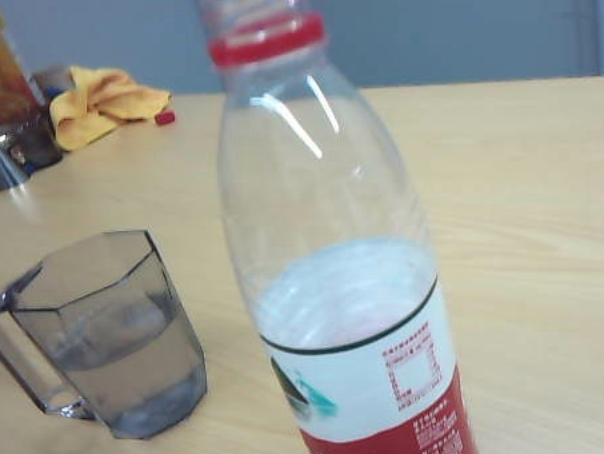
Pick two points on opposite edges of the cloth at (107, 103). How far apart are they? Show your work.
Physical size ~ 10.1 cm
Edge pixels: (94, 69), (116, 128)
Size in pixels = sqrt((116 - 94)**2 + (128 - 69)**2) = 63 px
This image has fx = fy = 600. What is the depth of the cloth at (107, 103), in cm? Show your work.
Depth = focal length * physical size / size in pixels = 600 * 10.1 / 63 = 96.2 cm
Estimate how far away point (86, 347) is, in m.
0.310
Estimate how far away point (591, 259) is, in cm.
40.7
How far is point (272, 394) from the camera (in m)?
0.362
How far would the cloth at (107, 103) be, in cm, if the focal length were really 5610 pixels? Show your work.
Depth = focal length * physical size / size in pixels = 5610 * 10.1 / 63 = 899.4 cm
